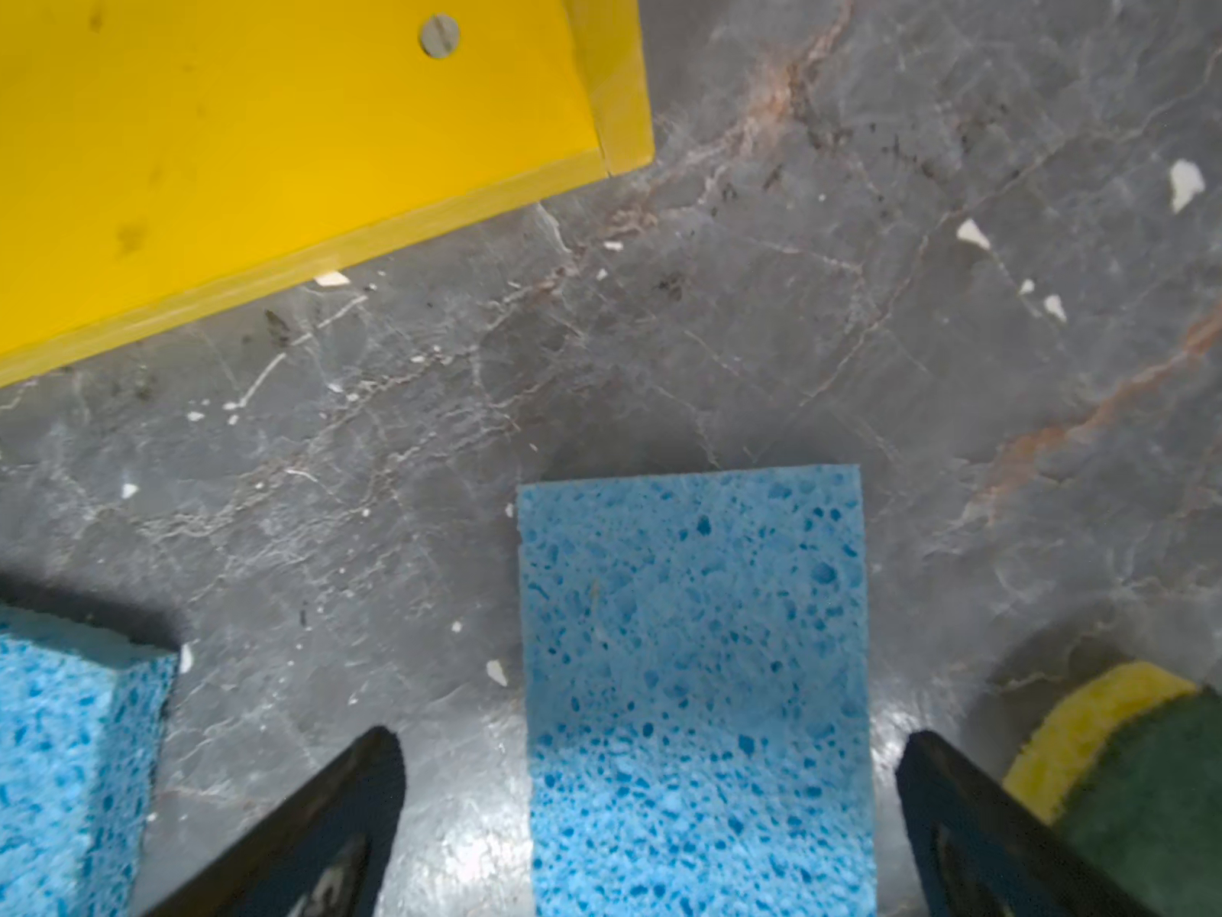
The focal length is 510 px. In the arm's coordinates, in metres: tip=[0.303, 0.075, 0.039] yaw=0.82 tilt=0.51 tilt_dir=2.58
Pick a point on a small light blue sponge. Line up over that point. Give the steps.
Small light blue sponge: at (693, 581)
Going straight down, the gripper lands at: (655, 712)
Gap right in the image ≈ 0.009 m
Gap up in the image ≈ 0.026 m
Image right, in the arm's axes = (cos(yaw), sin(yaw)) = (cos(0.82), sin(0.82)) = (0.682, 0.731)
Image up, in the arm's axes = (-sin(yaw), cos(yaw)) = (-0.731, 0.682)
Move = gap right · image right + gap up · image up = 0.009 · (0.682, 0.731) + 0.026 · (-0.731, 0.682) = (-0.013, 0.024) m
New position = tip + move = (0.303, 0.075) + (-0.013, 0.024) = (0.290, 0.099) m
Length of the move = √((-0.013)² + 0.024²) = 0.027 m
Lined up to begin with (within 0.02 m)? 0.027 ≥ 0.02, so no
